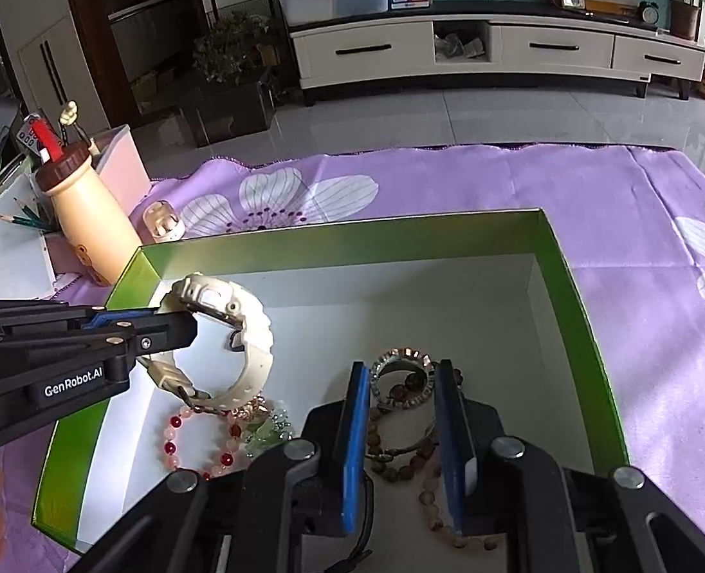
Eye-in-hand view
Q1. As seen in the photo, which lies farther from the camera: the spot at column 529, row 293 or the spot at column 488, row 146?
A1. the spot at column 488, row 146

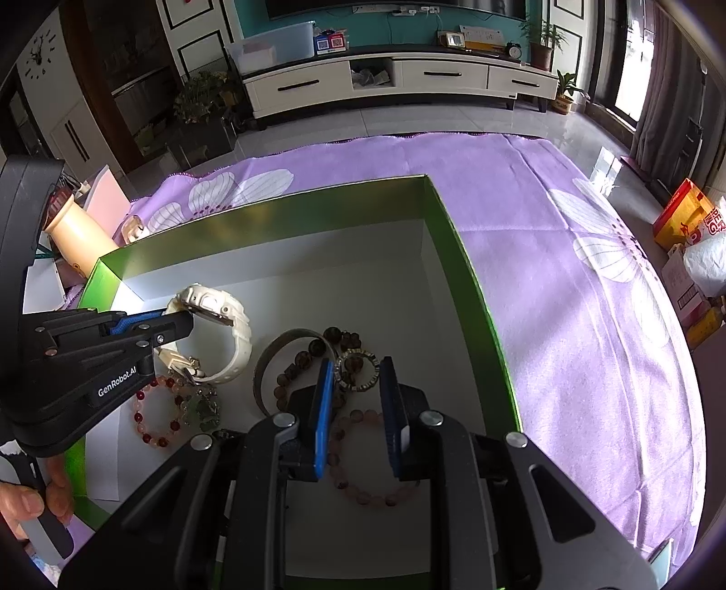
Q2. As seen in the photo, which lies farther from the camera: the spot at column 478, row 446 or the spot at column 355, row 534?
A2. the spot at column 355, row 534

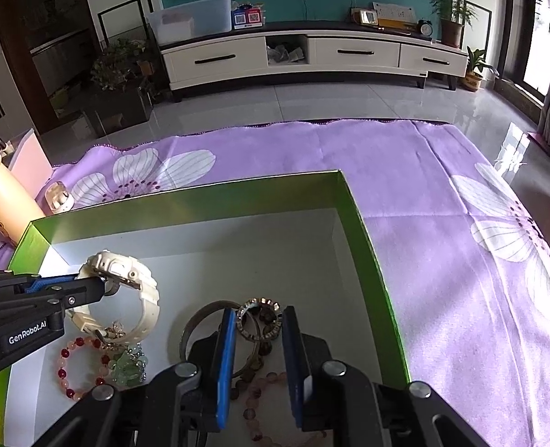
Q3. As seen in the photo, which lies farther from the camera: the spot at column 166, row 154 or the spot at column 334, row 36?
A3. the spot at column 334, row 36

